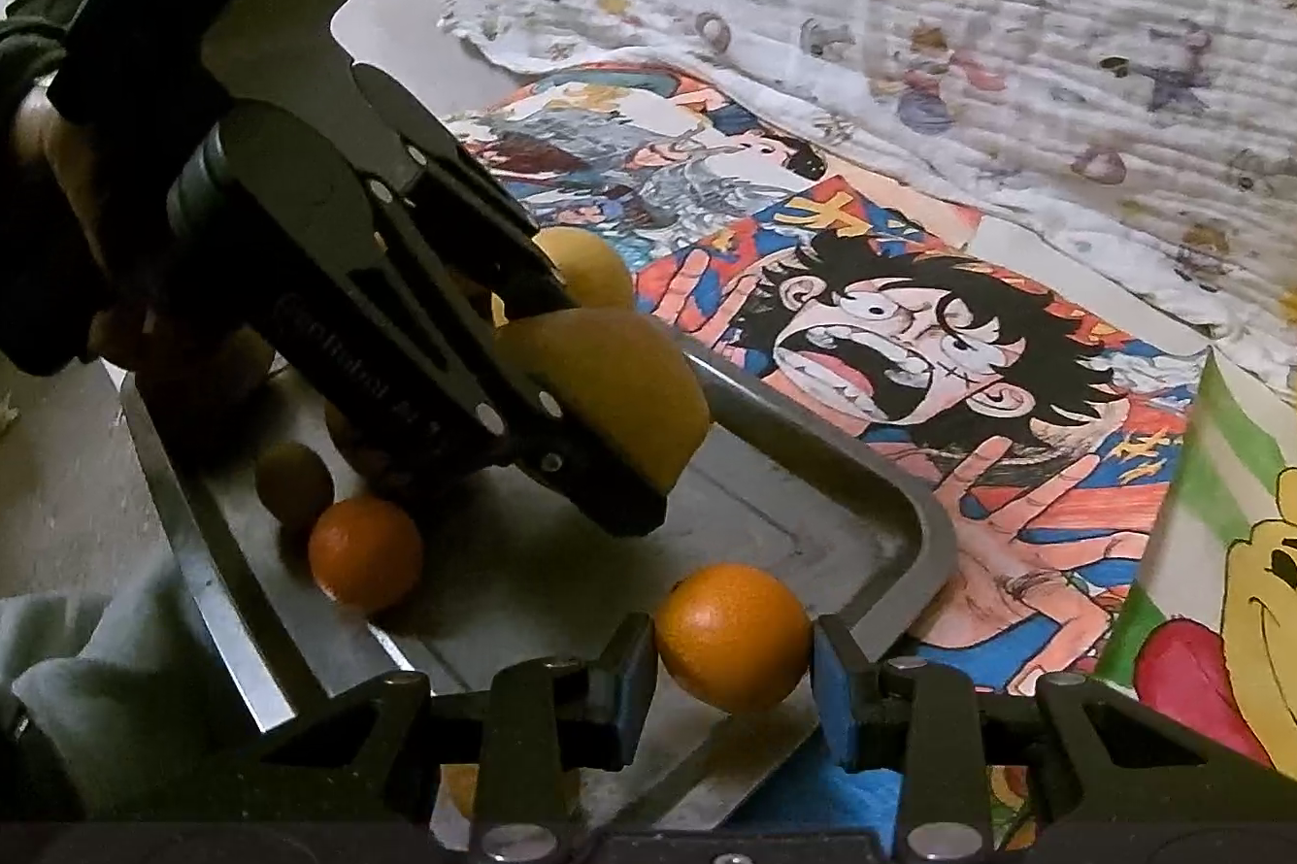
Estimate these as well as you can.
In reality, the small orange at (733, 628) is 3.2 cm wide.
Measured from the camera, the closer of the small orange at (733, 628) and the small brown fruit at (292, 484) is the small orange.
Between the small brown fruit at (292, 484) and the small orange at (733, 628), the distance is 14.7 cm.
